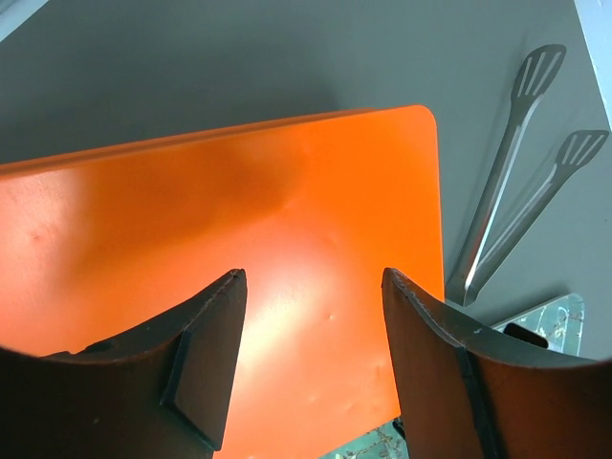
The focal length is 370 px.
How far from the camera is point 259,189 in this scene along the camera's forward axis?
6.65 inches

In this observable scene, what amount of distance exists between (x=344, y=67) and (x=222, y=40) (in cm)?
9.5

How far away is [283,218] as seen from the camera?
177 millimetres

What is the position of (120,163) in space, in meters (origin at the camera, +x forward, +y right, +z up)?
(0.141, -0.072, 0.025)

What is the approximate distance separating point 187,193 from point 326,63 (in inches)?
6.87

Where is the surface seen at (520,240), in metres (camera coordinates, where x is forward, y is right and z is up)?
(0.441, 0.249, -0.012)

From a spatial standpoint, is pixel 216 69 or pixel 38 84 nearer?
pixel 38 84

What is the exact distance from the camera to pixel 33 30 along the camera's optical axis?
0.19 meters

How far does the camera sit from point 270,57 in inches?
10.01

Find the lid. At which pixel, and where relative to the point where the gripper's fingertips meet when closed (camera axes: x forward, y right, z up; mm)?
[316,249], offset (40, 2, 10)

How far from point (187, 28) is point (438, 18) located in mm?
216

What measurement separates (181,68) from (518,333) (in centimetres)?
34.2

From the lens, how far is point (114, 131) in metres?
0.22

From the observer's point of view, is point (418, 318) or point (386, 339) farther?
point (386, 339)

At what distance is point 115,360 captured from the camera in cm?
5.8

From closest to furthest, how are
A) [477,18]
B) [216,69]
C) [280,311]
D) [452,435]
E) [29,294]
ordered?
[452,435] → [29,294] → [280,311] → [216,69] → [477,18]

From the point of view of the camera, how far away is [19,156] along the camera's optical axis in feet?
0.65

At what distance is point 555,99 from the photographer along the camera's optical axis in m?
0.42
